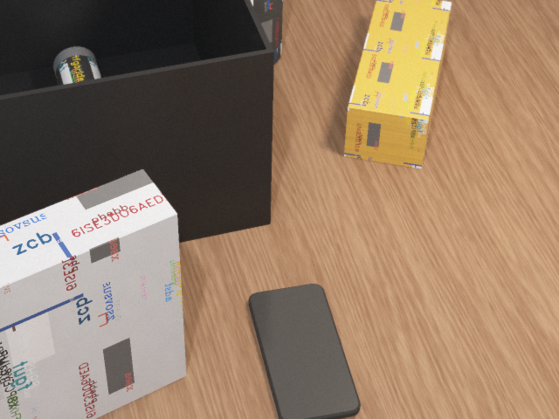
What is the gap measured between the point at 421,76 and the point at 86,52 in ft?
1.188

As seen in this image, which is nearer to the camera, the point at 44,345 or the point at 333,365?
the point at 44,345

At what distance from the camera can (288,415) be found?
3.578 ft

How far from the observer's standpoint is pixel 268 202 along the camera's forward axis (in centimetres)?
123.5

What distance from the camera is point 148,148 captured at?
1137 mm

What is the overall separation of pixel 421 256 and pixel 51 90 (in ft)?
1.312

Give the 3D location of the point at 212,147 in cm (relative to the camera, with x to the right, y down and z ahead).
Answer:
(-6.1, -5.7, 115.9)

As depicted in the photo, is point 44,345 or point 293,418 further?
point 293,418

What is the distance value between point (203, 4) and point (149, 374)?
1.444 ft

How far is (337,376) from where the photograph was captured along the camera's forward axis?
112.0cm

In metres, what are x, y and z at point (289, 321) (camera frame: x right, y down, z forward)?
(0.009, 0.103, 1.162)

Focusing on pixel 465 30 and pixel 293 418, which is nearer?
pixel 293 418

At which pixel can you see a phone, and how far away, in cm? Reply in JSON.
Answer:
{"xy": [303, 353], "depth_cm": 113.7}

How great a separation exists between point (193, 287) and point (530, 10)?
0.582 metres

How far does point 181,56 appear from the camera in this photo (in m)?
1.431

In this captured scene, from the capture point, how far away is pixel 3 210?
3.737 feet

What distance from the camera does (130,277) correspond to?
0.994 meters

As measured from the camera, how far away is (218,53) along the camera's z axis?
1.317 metres
